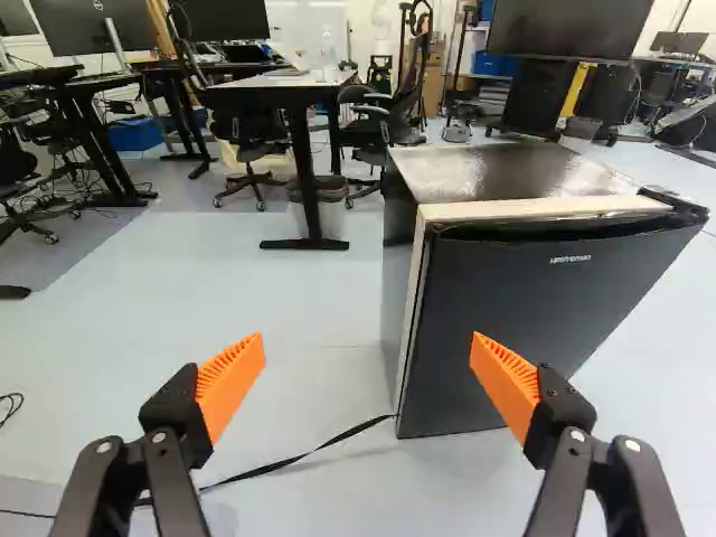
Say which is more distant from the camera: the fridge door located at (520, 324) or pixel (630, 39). Pixel (630, 39)
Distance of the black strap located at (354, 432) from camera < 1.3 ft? No
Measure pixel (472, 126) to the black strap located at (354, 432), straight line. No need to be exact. 16 ft
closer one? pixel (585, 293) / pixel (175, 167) Pixel (585, 293)
